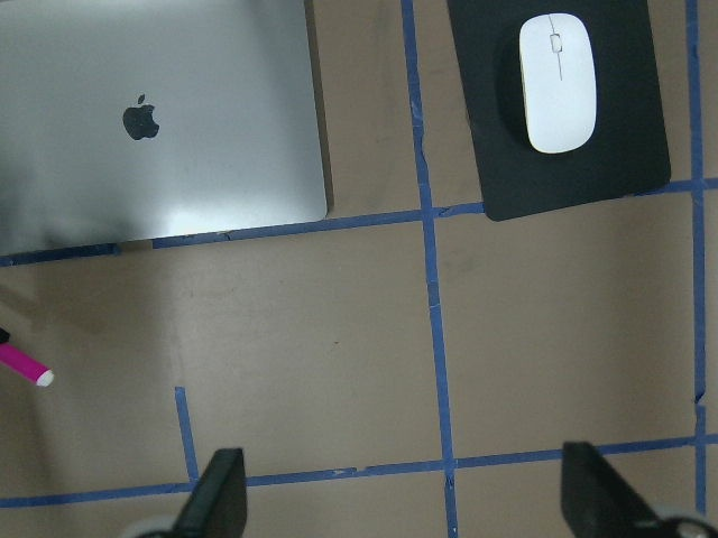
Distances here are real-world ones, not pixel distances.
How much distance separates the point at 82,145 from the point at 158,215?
0.291ft

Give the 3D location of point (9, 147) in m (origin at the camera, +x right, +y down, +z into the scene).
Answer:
(-0.309, -0.107, 0.456)

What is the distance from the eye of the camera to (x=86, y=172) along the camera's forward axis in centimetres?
45.7

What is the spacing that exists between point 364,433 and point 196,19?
39.6 centimetres

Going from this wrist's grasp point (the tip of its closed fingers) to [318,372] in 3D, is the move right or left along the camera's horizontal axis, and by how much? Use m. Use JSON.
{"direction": "left", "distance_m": 0.052}

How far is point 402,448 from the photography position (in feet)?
1.628

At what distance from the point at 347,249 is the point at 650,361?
297 mm

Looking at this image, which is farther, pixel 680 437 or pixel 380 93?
pixel 680 437

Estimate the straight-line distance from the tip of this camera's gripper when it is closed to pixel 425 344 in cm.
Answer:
32.4

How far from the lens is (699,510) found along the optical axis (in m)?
0.499

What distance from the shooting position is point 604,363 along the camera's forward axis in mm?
480

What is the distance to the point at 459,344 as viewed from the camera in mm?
480

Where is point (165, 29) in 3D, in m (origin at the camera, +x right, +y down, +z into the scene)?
(-0.165, -0.202, 0.440)

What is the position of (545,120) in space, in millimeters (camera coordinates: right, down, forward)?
(151, -122, 428)

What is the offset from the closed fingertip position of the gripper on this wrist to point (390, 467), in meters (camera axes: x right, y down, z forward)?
(0.017, 0.133, 0.339)

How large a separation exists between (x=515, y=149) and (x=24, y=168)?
431 mm

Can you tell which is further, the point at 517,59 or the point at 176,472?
the point at 176,472

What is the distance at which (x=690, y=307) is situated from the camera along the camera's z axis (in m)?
0.471

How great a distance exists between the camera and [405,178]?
0.460 metres

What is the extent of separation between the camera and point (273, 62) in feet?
1.448

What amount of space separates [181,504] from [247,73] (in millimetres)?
411

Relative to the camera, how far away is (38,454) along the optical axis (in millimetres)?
506

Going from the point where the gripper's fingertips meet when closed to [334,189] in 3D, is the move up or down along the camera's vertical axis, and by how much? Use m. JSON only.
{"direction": "up", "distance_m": 0.128}

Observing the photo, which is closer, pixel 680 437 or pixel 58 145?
pixel 58 145

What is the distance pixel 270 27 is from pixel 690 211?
0.397 meters
